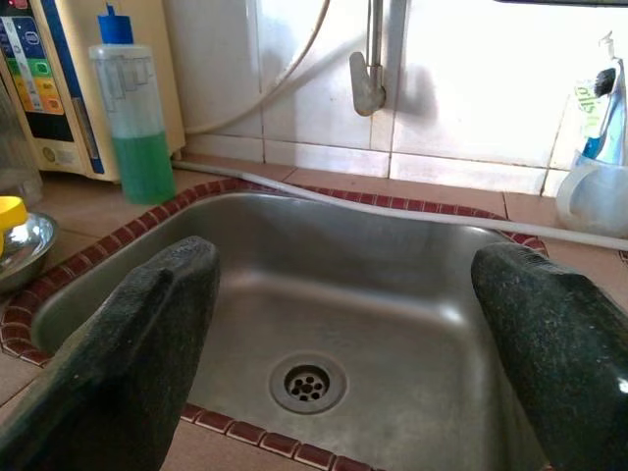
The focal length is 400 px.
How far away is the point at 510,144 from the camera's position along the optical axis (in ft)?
1.568

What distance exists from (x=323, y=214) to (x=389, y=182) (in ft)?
0.348

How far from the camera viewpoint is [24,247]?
0.343 meters

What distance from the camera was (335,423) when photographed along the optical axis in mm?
400

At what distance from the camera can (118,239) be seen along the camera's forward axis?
0.407 m

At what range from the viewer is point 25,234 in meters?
0.350

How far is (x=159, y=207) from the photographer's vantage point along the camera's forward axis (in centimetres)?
46.9

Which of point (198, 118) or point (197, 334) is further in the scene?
point (198, 118)

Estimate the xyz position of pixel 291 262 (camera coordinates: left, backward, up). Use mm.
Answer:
(30, -552, -44)

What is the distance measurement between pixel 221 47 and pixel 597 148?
1.541 feet

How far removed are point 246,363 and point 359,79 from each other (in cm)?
35.1

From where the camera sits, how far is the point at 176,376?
0.072m

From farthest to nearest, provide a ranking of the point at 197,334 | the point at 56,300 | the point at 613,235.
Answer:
the point at 613,235 → the point at 56,300 → the point at 197,334

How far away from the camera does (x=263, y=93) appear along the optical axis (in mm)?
543

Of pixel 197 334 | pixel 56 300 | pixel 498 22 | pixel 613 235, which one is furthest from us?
pixel 498 22

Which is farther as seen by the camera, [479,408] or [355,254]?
[355,254]

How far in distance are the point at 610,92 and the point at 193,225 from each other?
1.482ft

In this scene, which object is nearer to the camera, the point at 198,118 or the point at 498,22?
the point at 498,22

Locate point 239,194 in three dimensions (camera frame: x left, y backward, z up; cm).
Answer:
(9.8, -52.9, 4.8)

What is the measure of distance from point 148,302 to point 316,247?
463mm

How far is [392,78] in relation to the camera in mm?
490

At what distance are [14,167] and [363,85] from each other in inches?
15.84

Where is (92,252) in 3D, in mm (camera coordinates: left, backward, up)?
(213, -380, -21)
